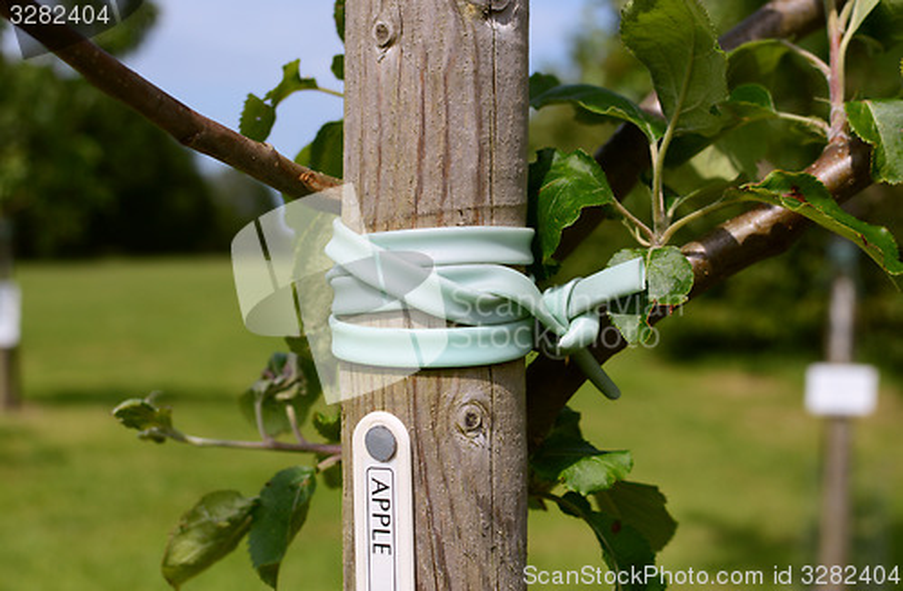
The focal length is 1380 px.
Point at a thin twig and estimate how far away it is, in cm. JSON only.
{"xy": [255, 445], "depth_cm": 64.6}
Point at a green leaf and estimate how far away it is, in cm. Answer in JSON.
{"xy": [600, 105], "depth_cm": 61.4}
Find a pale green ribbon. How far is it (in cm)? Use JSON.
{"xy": [463, 300], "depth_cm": 54.2}
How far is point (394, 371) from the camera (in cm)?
54.9
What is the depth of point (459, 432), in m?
0.545
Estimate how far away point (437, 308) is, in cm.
53.9
